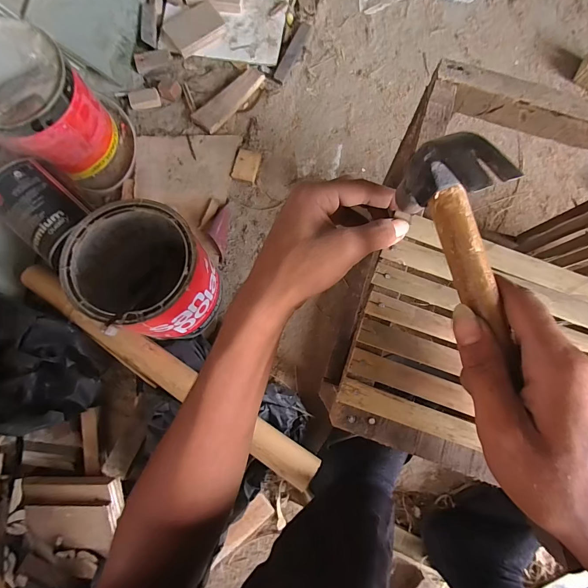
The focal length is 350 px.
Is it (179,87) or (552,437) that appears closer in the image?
(552,437)

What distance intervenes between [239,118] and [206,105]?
0.192ft

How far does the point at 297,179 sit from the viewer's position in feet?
1.97

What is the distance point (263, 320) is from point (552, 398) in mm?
165

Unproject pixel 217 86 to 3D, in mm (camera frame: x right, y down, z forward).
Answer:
(-135, -376, 634)

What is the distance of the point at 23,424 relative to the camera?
1.586 feet

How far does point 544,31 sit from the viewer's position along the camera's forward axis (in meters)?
0.64

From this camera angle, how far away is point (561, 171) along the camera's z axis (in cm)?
59.8

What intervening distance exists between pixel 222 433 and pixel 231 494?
61mm

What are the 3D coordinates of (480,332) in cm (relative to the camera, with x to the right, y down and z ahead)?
(10.1, 2.1, 18.3)

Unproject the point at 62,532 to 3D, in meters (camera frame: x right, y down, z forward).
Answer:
(-0.323, 0.335, 0.514)

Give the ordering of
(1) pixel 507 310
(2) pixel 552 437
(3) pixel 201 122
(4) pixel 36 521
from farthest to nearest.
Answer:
(3) pixel 201 122, (4) pixel 36 521, (1) pixel 507 310, (2) pixel 552 437

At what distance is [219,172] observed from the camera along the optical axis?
0.60 m

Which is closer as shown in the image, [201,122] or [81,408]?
[81,408]

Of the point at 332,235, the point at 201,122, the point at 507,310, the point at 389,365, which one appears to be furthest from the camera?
the point at 201,122

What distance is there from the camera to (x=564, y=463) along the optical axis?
0.485ft

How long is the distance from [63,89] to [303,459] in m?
0.58

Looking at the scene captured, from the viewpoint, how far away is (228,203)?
598 mm

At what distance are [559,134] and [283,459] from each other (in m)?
0.46

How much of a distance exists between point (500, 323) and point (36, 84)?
59.3 centimetres

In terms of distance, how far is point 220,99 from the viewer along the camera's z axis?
2.007ft

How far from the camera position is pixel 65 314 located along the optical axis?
1.730 feet

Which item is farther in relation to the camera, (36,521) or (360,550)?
(36,521)
